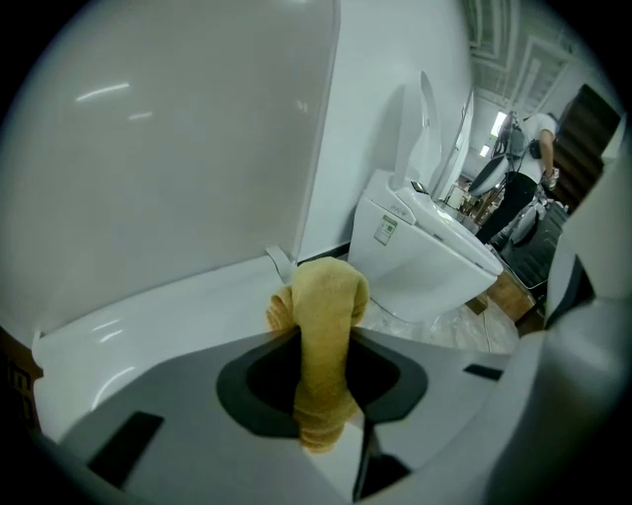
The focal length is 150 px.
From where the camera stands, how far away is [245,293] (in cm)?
11.4

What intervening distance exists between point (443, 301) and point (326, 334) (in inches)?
24.26

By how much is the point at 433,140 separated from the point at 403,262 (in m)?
0.683

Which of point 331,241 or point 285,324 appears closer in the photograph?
point 285,324

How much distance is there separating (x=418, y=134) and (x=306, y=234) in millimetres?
517

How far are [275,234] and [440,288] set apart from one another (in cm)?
58.2

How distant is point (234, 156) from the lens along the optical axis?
7.6 cm

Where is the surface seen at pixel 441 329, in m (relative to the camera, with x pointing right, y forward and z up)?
(0.678, 0.614, -0.415)

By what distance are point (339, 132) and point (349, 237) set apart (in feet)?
1.746

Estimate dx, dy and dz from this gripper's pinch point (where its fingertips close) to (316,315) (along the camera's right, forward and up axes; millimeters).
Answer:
(-8, -25, 16)

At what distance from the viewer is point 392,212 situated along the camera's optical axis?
482 mm

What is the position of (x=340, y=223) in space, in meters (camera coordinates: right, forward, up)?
(0.109, 0.677, 0.141)

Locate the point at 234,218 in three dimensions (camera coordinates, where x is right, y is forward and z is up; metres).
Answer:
(-0.060, 0.100, 0.026)

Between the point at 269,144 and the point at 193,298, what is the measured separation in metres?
0.125

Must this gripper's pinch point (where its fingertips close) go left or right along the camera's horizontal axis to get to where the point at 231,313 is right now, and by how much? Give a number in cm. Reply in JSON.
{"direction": "left", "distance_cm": 7.3}

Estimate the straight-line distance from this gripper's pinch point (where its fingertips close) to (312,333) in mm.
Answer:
32

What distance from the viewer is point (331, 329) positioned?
81mm

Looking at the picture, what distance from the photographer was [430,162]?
23.96 inches

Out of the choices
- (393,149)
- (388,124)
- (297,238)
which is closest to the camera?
(297,238)

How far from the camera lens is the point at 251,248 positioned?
125 mm

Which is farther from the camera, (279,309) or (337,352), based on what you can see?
(279,309)

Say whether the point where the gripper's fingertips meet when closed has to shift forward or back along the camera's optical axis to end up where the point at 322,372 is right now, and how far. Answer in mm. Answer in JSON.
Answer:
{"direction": "back", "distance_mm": 32}

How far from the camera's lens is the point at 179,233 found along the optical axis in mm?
77

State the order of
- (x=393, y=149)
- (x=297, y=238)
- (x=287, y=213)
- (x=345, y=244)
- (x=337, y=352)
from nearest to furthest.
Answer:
(x=337, y=352), (x=287, y=213), (x=297, y=238), (x=393, y=149), (x=345, y=244)

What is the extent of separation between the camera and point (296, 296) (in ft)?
0.325

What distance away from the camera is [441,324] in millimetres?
634

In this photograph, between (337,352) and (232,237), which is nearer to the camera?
(337,352)
